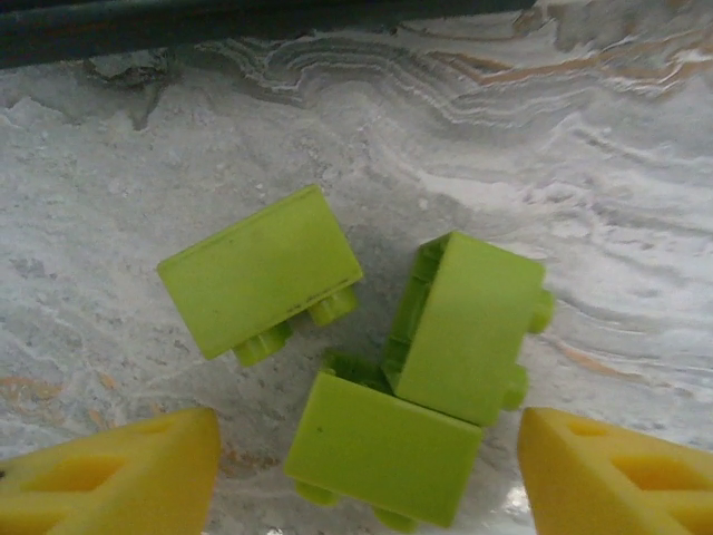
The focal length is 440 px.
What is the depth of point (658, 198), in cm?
11.4
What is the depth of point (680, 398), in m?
0.113
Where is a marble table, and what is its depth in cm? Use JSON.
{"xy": [579, 145], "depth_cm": 11.4}
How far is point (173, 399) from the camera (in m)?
0.105
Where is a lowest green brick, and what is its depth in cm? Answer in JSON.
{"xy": [379, 446], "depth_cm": 7.7}
